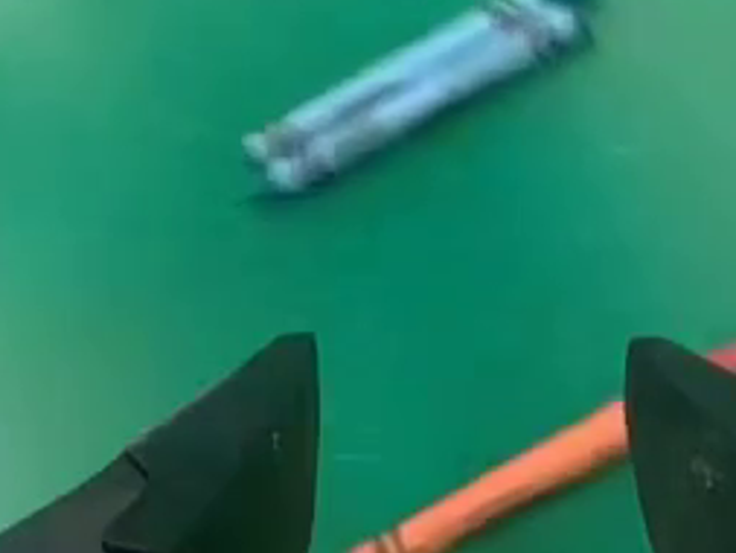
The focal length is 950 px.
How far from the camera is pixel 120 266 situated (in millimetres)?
248

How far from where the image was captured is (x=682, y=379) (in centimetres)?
9.2

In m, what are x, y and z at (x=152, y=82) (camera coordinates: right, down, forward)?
(-0.059, -0.054, 0.258)

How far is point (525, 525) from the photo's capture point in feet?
0.620

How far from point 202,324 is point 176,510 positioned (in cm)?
16.8

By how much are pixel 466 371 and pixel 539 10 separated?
0.081 meters

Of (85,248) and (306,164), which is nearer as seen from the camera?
(306,164)

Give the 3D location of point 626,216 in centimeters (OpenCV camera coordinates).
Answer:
(5.4, -1.3, 19.3)

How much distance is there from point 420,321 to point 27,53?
0.157 meters

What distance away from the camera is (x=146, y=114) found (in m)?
0.256

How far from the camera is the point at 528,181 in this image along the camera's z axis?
20.5 centimetres

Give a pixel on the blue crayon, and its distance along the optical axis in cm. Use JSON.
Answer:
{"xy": [426, 85], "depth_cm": 21.3}

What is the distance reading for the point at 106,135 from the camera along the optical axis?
0.261 m

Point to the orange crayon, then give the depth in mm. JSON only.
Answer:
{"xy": [551, 467], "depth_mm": 185}

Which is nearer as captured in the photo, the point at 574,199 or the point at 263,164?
the point at 574,199

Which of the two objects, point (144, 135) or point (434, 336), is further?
point (144, 135)

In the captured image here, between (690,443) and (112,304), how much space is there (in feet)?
0.609

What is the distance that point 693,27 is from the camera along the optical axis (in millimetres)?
196

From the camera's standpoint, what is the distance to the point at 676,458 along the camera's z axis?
91 mm
